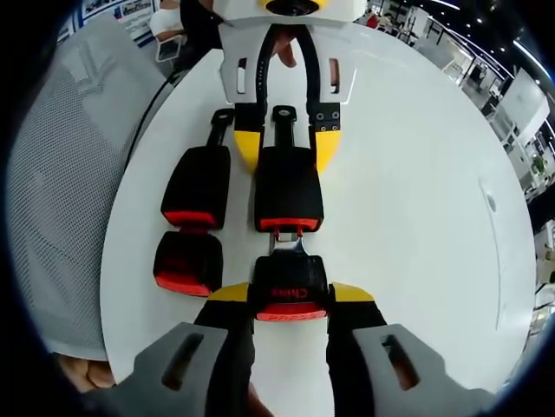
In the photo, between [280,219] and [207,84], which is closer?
[280,219]

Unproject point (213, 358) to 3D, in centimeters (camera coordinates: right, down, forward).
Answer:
(-2.3, 5.0, 4.2)

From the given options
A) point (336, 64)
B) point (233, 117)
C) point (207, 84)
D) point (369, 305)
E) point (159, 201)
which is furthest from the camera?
point (207, 84)

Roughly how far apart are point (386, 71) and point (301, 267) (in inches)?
19.41

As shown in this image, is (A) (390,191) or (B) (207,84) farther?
(B) (207,84)

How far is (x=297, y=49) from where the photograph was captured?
302mm

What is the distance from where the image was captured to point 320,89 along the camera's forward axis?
10.4 cm

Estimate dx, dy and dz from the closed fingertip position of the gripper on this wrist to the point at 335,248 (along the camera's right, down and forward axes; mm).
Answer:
(39, -28, 19)

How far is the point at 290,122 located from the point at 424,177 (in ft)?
0.60

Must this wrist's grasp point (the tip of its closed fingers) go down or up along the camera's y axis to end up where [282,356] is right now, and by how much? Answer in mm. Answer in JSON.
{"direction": "down", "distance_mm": 52}

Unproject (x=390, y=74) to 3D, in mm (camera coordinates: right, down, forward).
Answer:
(269, -333, 311)

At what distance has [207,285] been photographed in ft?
0.34

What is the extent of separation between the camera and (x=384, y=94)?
26.0 cm

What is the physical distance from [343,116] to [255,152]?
0.15 m

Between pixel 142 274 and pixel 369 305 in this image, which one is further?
pixel 142 274

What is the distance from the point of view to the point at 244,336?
63 mm

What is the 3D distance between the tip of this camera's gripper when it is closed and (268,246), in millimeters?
39

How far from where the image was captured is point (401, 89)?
284 mm

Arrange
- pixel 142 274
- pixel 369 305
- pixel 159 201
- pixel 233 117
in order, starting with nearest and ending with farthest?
1. pixel 369 305
2. pixel 142 274
3. pixel 159 201
4. pixel 233 117

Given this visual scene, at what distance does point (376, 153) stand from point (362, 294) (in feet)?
0.56

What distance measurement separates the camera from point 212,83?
240mm

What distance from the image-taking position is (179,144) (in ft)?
0.60

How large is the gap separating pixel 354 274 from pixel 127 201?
0.787 ft

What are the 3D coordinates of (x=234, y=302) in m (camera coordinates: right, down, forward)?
(-0.024, 0.047, 0.080)

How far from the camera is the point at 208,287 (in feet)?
0.34

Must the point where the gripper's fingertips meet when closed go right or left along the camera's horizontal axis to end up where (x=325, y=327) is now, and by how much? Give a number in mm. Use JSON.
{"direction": "right", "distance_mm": 29}

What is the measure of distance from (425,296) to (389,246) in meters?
0.07
